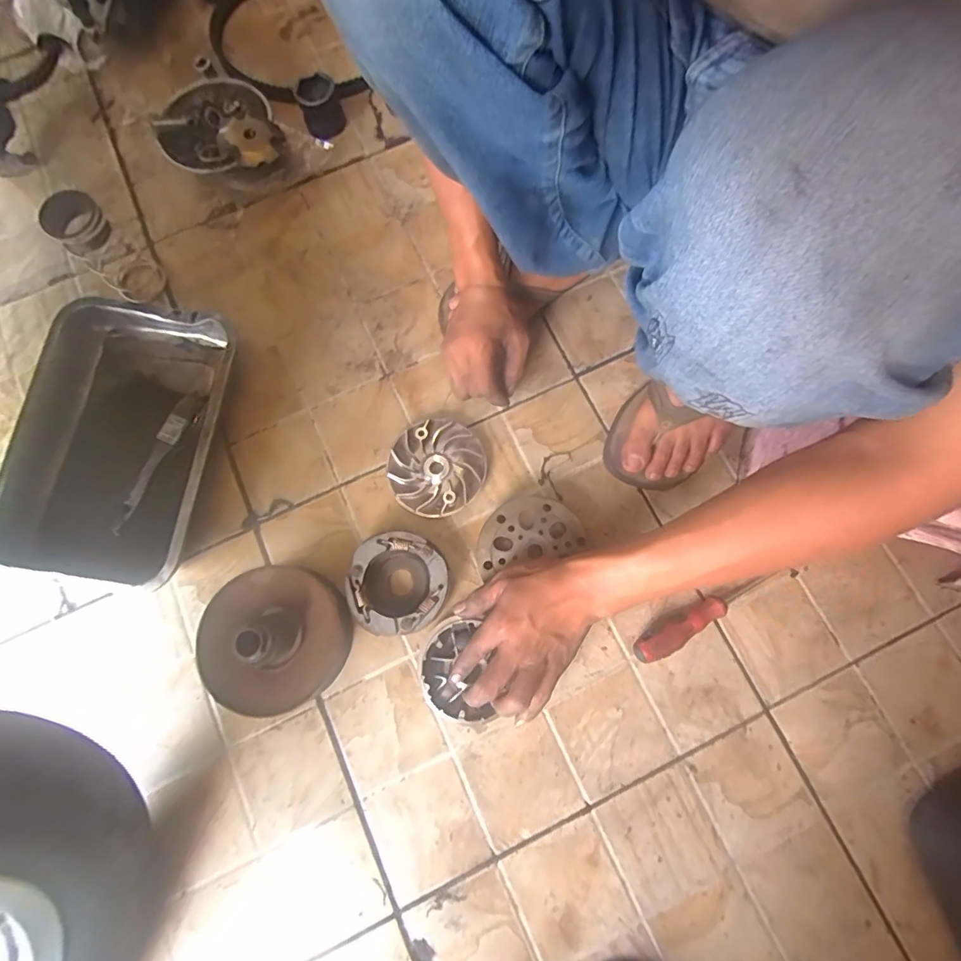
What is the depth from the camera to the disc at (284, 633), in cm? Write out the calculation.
Edge pixels: (195, 641), (352, 641)
Real span across the view ≈ 15.3 cm
Span in pixels = 352 − 195 = 157 px
Focal length ≈ 480 px
Distance = focal length × real span / span in pixels = 480 × 15.3 / 157 = 46.8 cm
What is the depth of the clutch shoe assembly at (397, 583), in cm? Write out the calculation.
Edge pixels: (397, 530), (397, 635)
Real span across the view ≈ 11.0 cm
Span in pixels = 635 − 530 = 105 px
Distance = focal length × real span / span in pixels = 480 × 11.0 / 105 = 50.3 cm
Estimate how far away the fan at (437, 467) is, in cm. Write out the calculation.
Edge pixels: (437, 416), (437, 518)
Real span across the view ≈ 11.5 cm
Span in pixels = 518 − 416 = 102 px
Distance = focal length × real span / span in pixels = 480 × 11.5 / 102 = 54.1 cm
